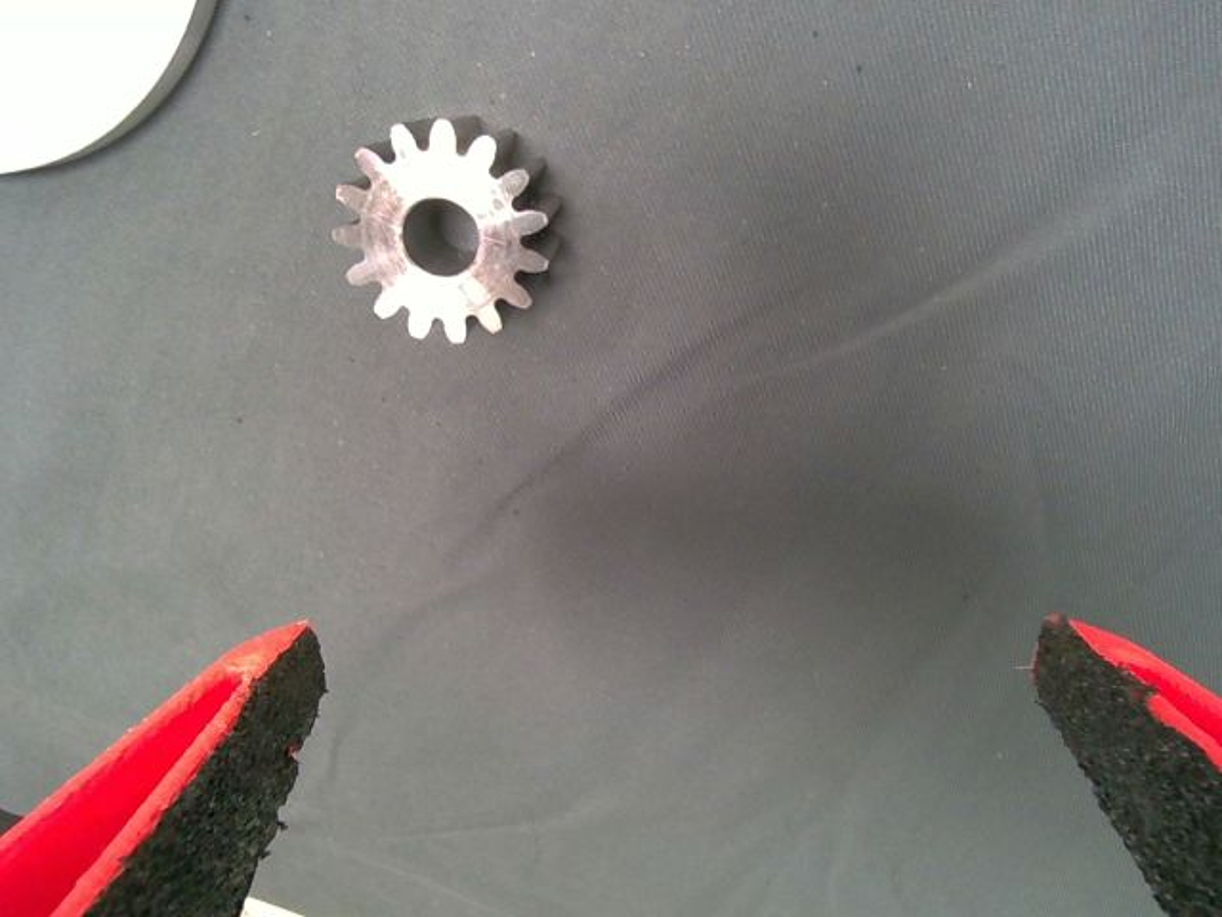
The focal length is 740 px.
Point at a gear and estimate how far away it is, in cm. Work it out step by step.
Pixel: (440, 172)
Endpoints: (377, 282), (516, 168)
Size in the image = √((516 − 377)² + (282 − 168)²) = 180 px
Real size ≈ 3.5 cm
Depth = focal length × real size ÷ size in the image = 740 × 3.5 ÷ 180 = 14.4 cm
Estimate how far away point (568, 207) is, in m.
0.157
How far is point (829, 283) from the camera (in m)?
0.162
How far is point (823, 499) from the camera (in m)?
0.187
